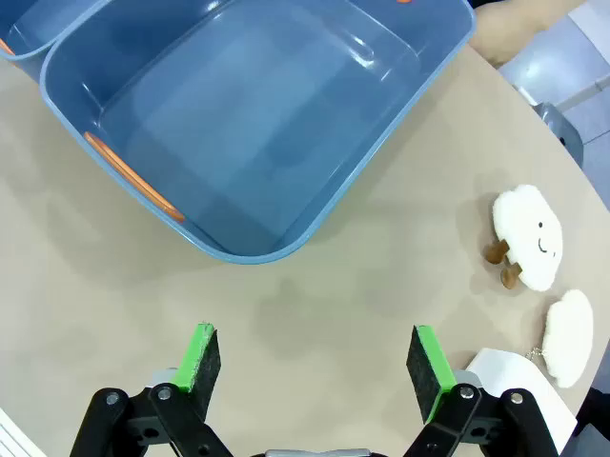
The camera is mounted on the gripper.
<question>At what distance from the camera does the point at (516, 224) appear? (Unit: centimetres)</question>
<answer>25.2</answer>
<question>Guess how far the point at (532, 245) is from the lens. (Unit: centimetres)</question>
<answer>24.9</answer>
<question>I want to know how far the point at (108, 322) is from the camera. (Unit: centimetres)</question>
<answer>23.7</answer>
<question>From the camera, how far is the point at (78, 426)? (Unit: centimetres)</question>
<answer>22.1</answer>
